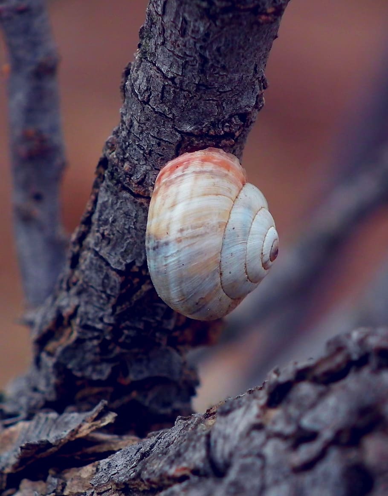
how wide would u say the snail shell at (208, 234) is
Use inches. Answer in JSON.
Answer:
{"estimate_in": 0.7}
